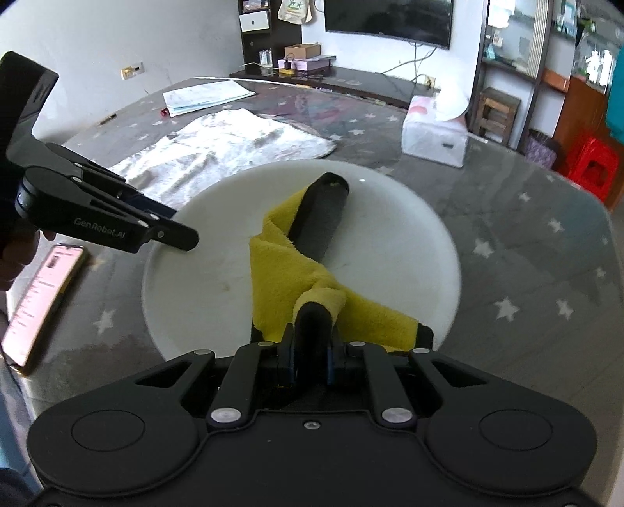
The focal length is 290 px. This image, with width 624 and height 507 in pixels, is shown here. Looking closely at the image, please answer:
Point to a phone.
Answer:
(43, 296)

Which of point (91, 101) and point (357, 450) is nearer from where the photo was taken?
point (357, 450)

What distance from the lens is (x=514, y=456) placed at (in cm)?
3.5

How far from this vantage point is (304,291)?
13.4 centimetres

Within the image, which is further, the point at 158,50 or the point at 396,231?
the point at 158,50

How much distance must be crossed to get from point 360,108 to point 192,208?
39.2 cm

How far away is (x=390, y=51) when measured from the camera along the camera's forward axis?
6.030 ft

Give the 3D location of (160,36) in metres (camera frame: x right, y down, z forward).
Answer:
(-1.158, -1.687, 1.499)

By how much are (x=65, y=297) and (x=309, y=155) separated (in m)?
0.34

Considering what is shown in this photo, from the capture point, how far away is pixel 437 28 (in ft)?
4.77

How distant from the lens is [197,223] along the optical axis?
0.24 metres

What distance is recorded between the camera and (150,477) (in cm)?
3.3

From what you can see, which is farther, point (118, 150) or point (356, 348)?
point (118, 150)

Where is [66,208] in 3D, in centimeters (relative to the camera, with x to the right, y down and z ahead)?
(-12.7, -2.5, 10.9)

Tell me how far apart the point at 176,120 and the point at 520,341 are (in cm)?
65.6

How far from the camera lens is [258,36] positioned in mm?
2055

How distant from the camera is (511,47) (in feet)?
3.42

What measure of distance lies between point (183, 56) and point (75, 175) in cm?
244.5
